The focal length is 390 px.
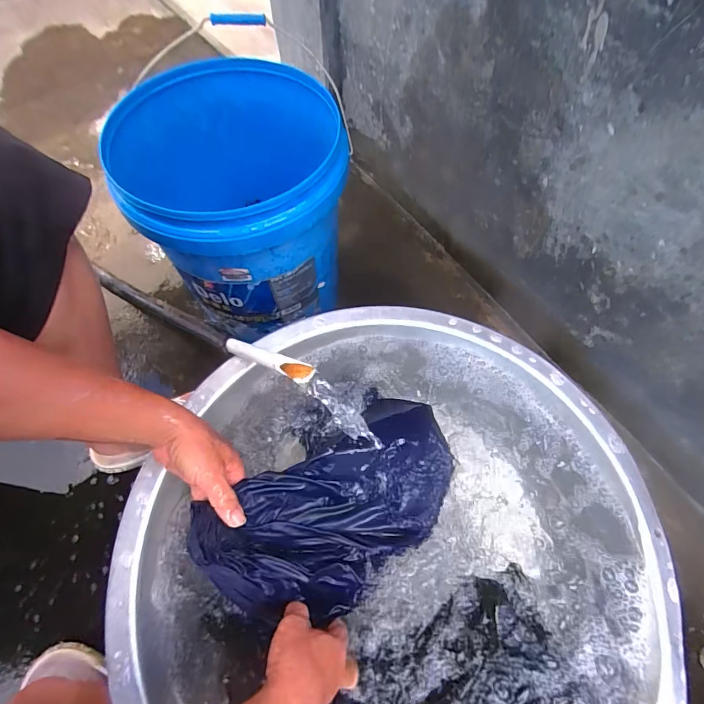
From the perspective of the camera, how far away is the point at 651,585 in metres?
0.456

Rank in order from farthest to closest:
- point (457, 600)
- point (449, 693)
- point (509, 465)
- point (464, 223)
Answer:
point (464, 223) > point (509, 465) > point (457, 600) > point (449, 693)

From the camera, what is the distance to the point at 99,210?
3.077 feet

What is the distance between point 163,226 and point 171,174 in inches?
12.10

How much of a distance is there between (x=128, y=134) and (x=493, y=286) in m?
0.751

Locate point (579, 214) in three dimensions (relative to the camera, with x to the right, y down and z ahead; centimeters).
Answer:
(33.0, -20.0, 56.9)

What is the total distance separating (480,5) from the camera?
0.522 meters

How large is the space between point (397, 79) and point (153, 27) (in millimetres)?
1120

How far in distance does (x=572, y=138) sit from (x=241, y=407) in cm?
58.7

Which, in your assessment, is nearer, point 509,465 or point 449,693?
point 449,693

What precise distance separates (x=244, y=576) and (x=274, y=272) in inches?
15.13

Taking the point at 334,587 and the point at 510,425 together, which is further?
the point at 510,425

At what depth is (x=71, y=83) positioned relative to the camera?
125.7 centimetres

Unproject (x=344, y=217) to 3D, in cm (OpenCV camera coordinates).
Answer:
(-1.9, -33.0, 96.1)

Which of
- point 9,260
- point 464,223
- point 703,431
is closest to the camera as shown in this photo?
point 9,260

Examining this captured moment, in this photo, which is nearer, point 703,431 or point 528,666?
point 528,666

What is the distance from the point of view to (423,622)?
18.01 inches

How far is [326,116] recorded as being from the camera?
22.36 inches

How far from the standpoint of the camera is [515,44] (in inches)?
20.29

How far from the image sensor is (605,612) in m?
0.452

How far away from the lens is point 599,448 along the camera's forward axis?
0.536 metres

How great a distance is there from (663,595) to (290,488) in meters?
0.450

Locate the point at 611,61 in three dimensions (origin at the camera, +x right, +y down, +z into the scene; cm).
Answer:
(28.6, -32.0, 43.2)
